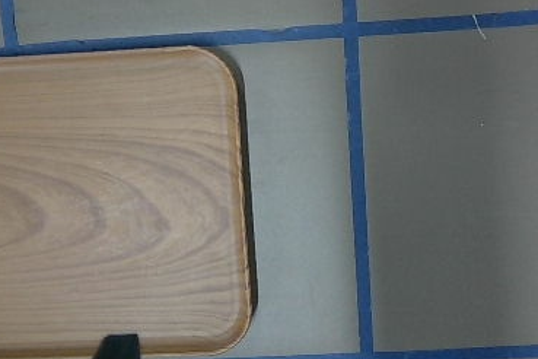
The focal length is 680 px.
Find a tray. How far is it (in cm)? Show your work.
Pixel: (44, 205)
Endpoints: (26, 58), (43, 358)
Apparent span = sqrt((43 - 26)**2 + (358 - 58)**2) = 300 px
Real span ~ 22.6 cm
Depth = focal length * real span / apparent span = 680 * 22.6 / 300 = 51.2 cm
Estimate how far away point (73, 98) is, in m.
0.489
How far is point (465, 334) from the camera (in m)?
0.495
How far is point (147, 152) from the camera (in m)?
0.491
